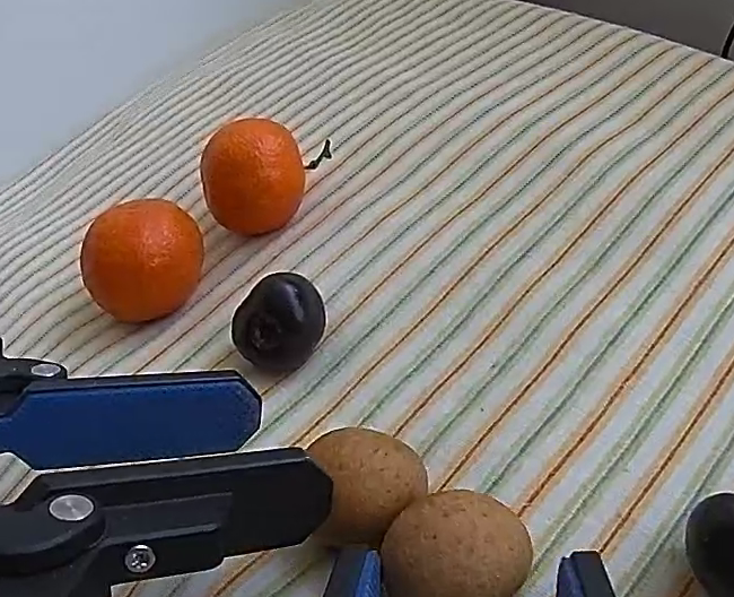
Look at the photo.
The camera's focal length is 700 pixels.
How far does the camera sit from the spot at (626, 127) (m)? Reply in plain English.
The spot at (626, 127) is at a depth of 0.225 m.
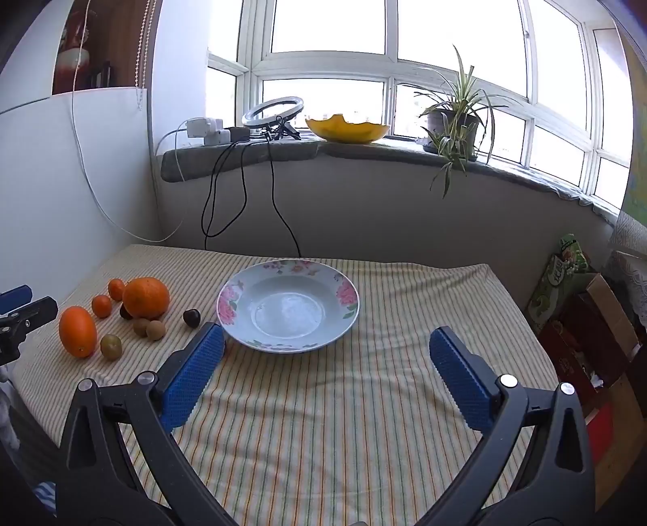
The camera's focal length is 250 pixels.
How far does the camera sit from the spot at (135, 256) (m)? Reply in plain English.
The spot at (135, 256) is at a depth of 0.433 m.
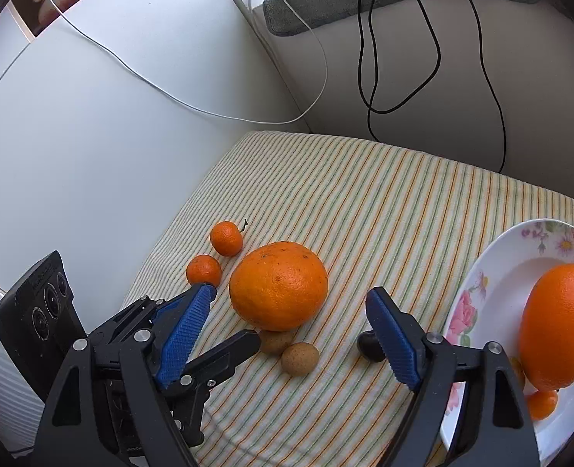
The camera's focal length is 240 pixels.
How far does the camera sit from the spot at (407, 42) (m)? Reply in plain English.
The spot at (407, 42) is at a depth of 0.203 m.
